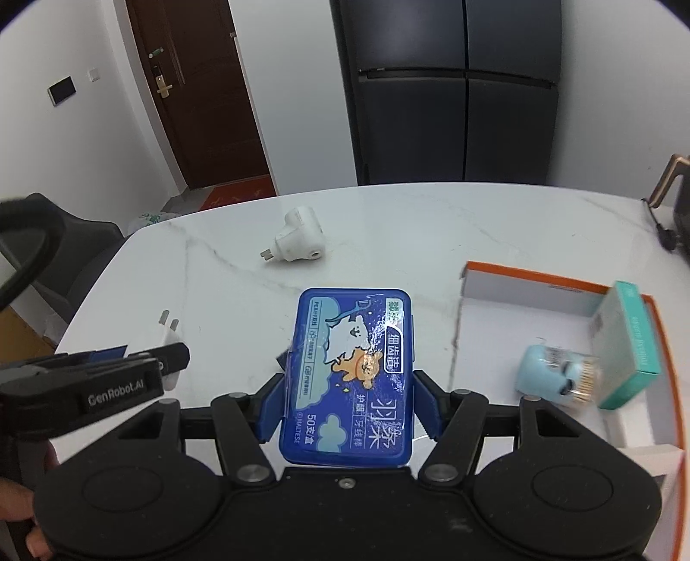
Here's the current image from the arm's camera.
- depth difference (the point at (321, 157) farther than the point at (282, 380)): 105.5 centimetres
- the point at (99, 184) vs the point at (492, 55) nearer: the point at (492, 55)
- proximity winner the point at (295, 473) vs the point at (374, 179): the point at (295, 473)
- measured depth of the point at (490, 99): 95.1 centimetres
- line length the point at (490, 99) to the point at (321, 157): 71.2 centimetres
